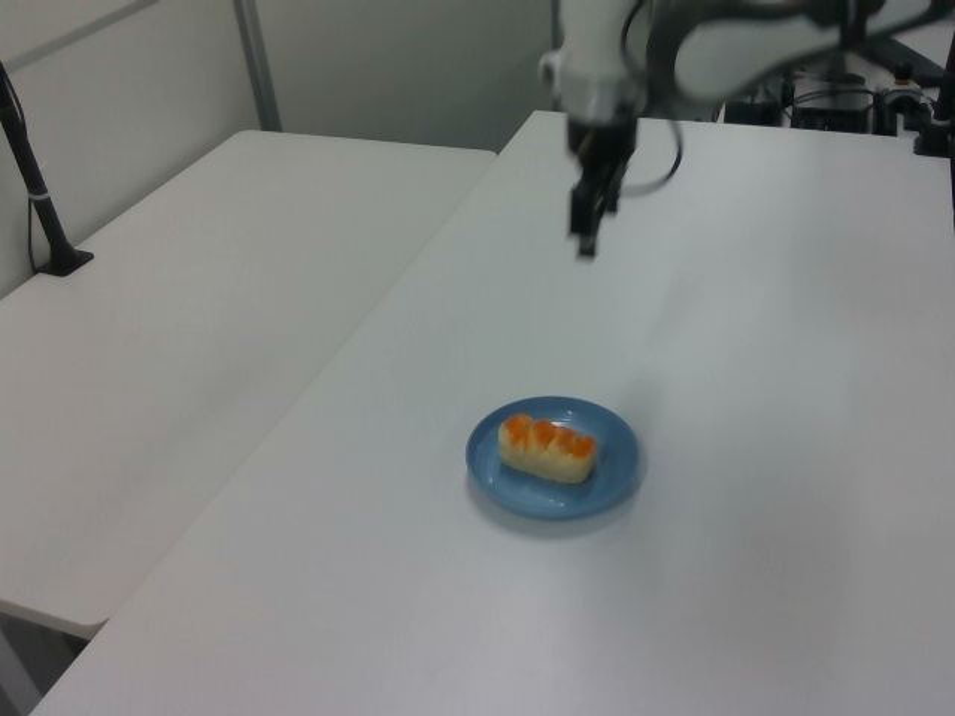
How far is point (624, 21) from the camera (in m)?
0.823
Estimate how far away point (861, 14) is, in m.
0.734
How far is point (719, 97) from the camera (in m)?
0.776
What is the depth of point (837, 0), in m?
0.728
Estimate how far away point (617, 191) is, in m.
1.048
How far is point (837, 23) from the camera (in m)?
0.737
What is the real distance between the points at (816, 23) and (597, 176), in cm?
27.1
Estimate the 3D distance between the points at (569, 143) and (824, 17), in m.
0.286
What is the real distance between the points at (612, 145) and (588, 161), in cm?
3.1
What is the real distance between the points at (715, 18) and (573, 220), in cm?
26.8
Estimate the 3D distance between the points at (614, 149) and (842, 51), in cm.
23.9
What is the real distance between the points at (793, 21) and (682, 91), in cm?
10.0
